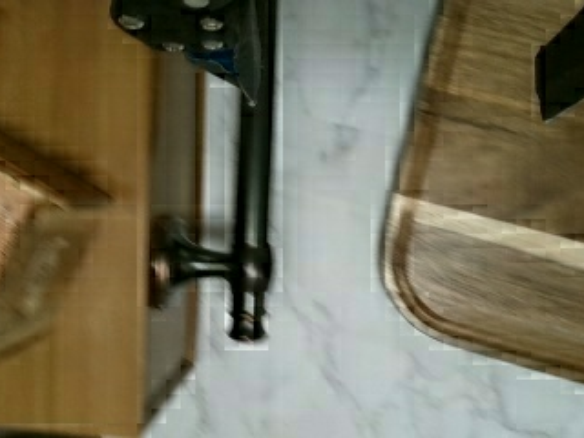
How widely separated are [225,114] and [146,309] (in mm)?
167

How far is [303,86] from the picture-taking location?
1.283 ft

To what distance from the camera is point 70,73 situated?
0.898 ft

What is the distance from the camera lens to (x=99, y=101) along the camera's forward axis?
274 mm

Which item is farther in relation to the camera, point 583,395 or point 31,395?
point 583,395

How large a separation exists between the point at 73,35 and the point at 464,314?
0.950ft

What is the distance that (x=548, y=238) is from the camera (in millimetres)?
374

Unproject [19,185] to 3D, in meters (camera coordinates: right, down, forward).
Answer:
(-0.112, -0.014, 0.231)

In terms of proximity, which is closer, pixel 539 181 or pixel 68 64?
pixel 68 64

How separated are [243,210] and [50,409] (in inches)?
5.63

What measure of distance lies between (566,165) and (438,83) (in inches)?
3.88

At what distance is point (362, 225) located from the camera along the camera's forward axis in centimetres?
39.4

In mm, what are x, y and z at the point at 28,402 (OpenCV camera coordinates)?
(-135, 94, 288)

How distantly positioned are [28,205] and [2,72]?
8.3 centimetres

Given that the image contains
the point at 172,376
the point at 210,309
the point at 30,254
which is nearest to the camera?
the point at 30,254

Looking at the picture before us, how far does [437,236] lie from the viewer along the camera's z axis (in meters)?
0.38

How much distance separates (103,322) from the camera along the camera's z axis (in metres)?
0.28

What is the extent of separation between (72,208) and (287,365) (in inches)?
8.58

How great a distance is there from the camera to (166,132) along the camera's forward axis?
1.001 feet

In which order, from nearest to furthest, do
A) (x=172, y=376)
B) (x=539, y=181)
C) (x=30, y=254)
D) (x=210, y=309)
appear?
(x=30, y=254)
(x=172, y=376)
(x=539, y=181)
(x=210, y=309)

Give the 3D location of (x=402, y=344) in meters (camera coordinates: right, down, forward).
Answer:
(0.077, 0.088, 0.397)

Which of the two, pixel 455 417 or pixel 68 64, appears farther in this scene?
pixel 455 417

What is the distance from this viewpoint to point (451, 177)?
1.230 ft
